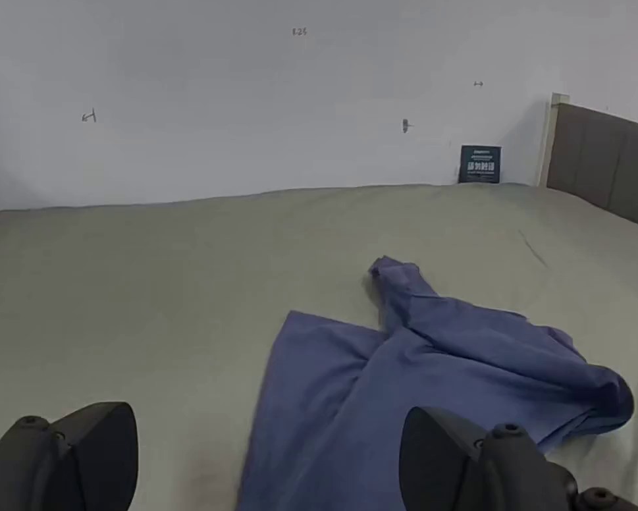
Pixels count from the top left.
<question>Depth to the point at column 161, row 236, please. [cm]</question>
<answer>77.7</answer>
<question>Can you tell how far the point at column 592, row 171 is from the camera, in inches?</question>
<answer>38.9</answer>
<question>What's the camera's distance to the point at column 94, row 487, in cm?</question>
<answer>6.9</answer>
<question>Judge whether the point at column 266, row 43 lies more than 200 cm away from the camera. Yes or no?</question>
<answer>No.</answer>
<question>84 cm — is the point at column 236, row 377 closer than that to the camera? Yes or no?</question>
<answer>Yes.</answer>
